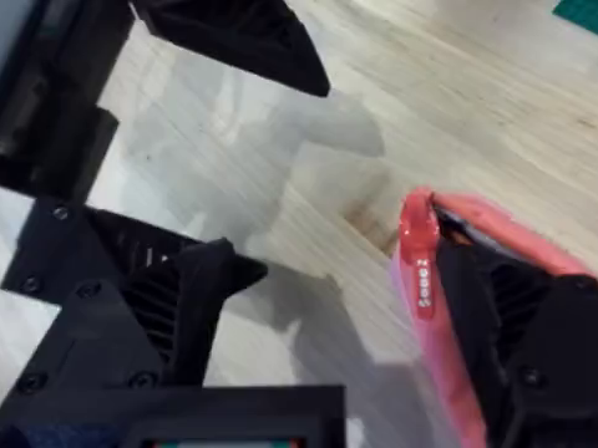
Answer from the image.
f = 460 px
Operator: Next: depth of the point at (353, 64) minus depth of the point at (324, 416). Use mm.
Robot: 258mm
Operator: Find out if the point at (578, 49) is farther than 400mm from the camera
Reply YES or NO.
Robot: NO
Operator: Estimate depth: the point at (396, 42). Use mm.
Robot: 342mm
Operator: When you look at this photo, can you tell me which of the two, the point at (284, 383) or the point at (522, 415), is positioned farther away from the camera that took it?
Robot: the point at (284, 383)
Operator: Taking depth into account, what's the distance between the point at (284, 383) and the point at (578, 49)? Use mm.
Robot: 296mm
Operator: Please estimate how far the point at (522, 415) lies from the point at (396, 42). Use mm.
Robot: 306mm
Operator: Camera-to-point at (533, 79) range? Use mm.
Robot: 294mm
Operator: How far do you reckon the point at (324, 416) is from the point at (533, 79)? Use mm.
Robot: 286mm
